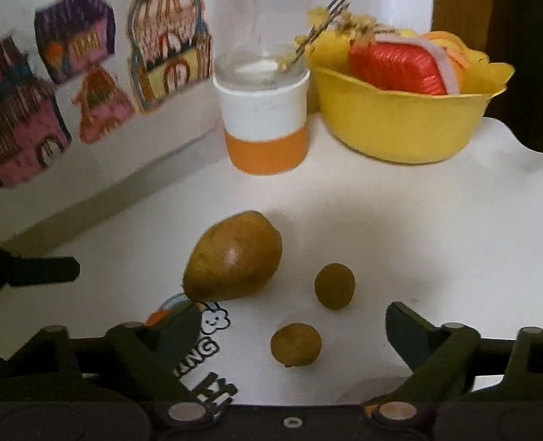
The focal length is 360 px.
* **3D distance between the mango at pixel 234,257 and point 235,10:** 22.8 cm
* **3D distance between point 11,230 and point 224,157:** 22.3 cm
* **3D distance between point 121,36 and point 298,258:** 22.1 cm
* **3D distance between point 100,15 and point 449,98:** 27.2 cm
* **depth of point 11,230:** 24.5 cm
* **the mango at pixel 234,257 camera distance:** 21.9 cm
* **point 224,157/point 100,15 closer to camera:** point 100,15
